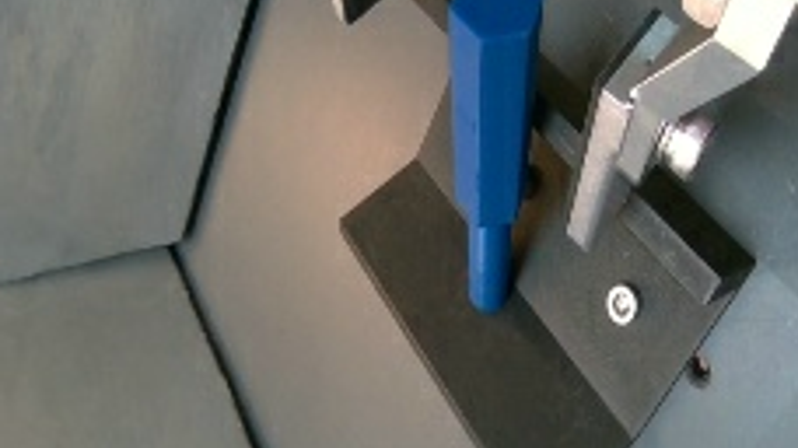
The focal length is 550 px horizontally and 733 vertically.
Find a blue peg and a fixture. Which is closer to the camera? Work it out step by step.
Blue peg: pixel (488, 124), depth ≈ 13.8 cm
Fixture: pixel (561, 376), depth ≈ 19.0 cm
Depths: 13.8 < 19.0
Answer: blue peg
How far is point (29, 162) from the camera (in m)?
0.36
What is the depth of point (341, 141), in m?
0.28
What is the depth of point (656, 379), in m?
0.17
